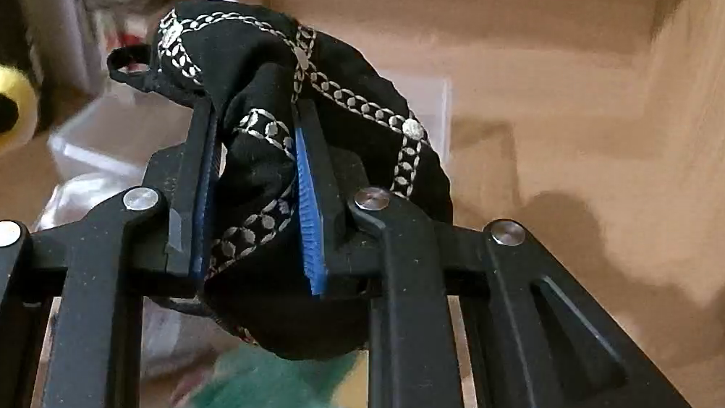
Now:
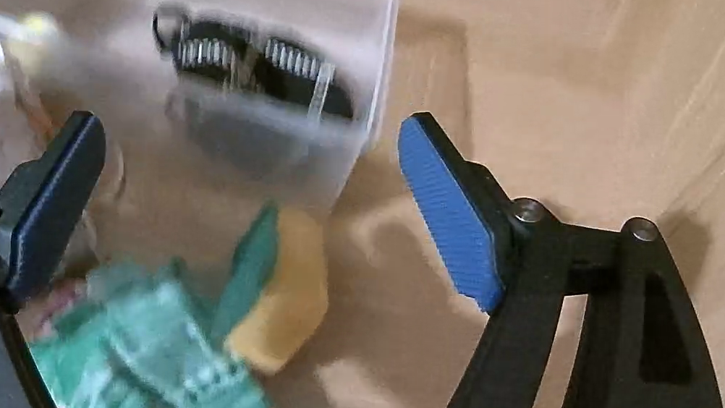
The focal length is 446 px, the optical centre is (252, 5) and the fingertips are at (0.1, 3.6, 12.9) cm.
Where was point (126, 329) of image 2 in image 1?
[252, 398]
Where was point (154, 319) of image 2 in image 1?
[273, 389]
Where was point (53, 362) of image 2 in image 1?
out of view
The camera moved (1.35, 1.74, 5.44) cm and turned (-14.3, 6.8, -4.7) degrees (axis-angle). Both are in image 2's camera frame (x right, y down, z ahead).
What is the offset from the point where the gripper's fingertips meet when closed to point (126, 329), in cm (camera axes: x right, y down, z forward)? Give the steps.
In image 1: (252, 398)
Lens distortion: too large to triangulate
Depth ≈ 12.5 cm
Right of the camera ≈ -4.5 cm
Down from the camera ≈ 11.8 cm
From the fingertips = (right, down, depth) - fingertips = (-4.5, 11.8, 12.5) - (0.1, 3.6, 12.9) = (-4.6, 8.2, -0.4) cm
If I closed now, would that point be between the fingertips? no
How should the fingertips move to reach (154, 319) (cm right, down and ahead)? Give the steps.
In image 1: (273, 389)
Lens distortion: too large to triangulate
Depth ≈ 13.0 cm
Right of the camera ≈ -3.6 cm
Down from the camera ≈ 11.5 cm
From the fingertips = (right, down, depth) - fingertips = (-3.6, 11.5, 13.0) - (0.1, 3.6, 12.9) = (-3.7, 7.9, 0.1) cm
If I closed now, would that point be between the fingertips? no
